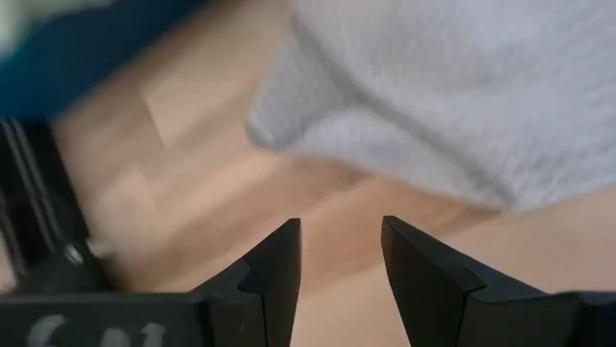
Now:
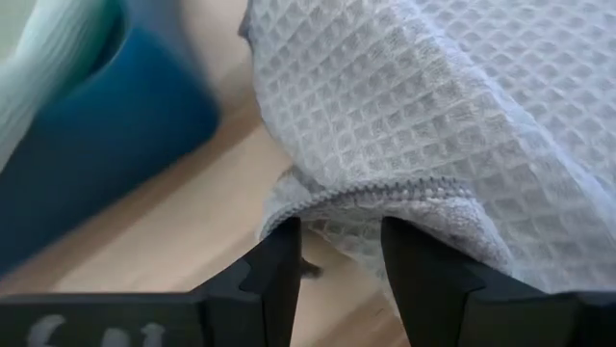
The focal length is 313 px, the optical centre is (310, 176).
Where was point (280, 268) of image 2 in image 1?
on the gripper
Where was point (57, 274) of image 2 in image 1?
[140, 92]
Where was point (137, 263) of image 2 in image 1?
[203, 81]
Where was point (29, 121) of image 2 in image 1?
out of view
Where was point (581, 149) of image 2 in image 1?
out of view
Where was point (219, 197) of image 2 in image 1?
[267, 25]
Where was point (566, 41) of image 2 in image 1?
out of view
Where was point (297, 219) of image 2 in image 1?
on the gripper
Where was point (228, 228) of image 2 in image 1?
[275, 51]
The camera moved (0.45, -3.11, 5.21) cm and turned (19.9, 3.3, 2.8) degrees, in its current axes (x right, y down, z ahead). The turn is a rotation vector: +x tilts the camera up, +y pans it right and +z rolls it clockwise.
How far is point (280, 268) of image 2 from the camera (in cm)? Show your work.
Same point in image 1: it moves with the camera, so can't triangulate
Depth ≈ 7.0 cm
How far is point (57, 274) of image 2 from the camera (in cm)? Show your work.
Same point in image 1: (140, 92)
Lens distortion: small
Corrected for the turn = (140, 92) rotated by (-19.9, -3.3, -2.8) degrees = (120, 211)
Disparity in x = 120 − 57 = 63 px
Pixels from centre = 120 − 310 = -190 px
Depth = (focal length × move right − pixels from centre × move ahead) ÷ disparity = (313 × 0.45 − (-190) × 5.21) ÷ 63 = (140.85 − (-989.9)) ÷ 63 = 1130.75 ÷ 63 = 17.9 cm
